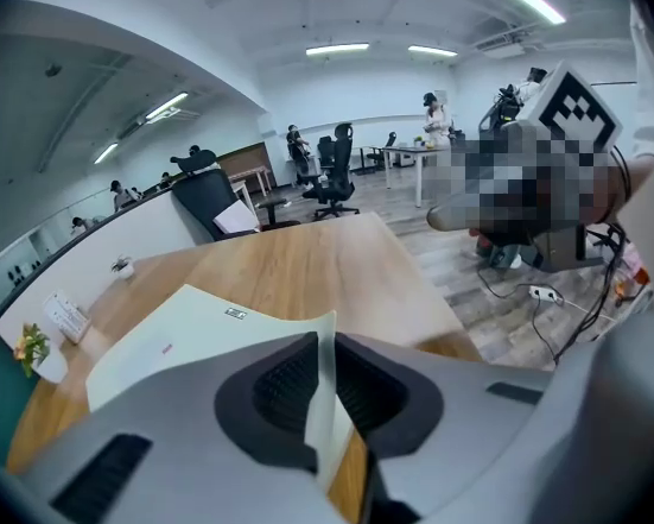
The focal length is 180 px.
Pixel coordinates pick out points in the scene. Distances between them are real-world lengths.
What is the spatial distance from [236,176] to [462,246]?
17.478 feet

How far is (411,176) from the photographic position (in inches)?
139.47

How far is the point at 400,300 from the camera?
0.829ft

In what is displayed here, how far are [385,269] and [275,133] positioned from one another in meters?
5.12

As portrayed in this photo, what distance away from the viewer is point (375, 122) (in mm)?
3752

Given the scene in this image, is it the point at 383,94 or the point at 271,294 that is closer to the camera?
the point at 271,294

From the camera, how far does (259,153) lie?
428.0cm

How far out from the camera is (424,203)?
232.3 cm

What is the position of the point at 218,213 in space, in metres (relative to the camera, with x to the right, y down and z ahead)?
(-0.745, -0.326, 1.089)

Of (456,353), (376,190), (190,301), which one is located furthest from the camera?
(376,190)

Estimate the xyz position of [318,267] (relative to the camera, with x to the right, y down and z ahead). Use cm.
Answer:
(-1.6, 1.2, 34.5)

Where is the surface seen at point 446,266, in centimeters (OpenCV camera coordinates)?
(97.2, 5.3, 130.5)

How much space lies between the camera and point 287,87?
3.17 metres

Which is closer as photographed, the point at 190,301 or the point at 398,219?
the point at 190,301

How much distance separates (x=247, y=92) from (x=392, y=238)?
381.7 cm

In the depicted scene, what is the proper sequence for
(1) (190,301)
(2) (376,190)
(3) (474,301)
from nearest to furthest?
(1) (190,301), (3) (474,301), (2) (376,190)

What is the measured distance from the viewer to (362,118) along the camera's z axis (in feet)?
12.10

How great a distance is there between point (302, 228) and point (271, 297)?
0.839ft

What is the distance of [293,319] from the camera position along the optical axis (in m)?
0.26

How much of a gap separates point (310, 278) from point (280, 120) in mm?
5090

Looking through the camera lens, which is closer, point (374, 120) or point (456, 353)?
point (456, 353)

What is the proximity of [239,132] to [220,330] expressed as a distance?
5529 mm

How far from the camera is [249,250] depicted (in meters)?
0.45
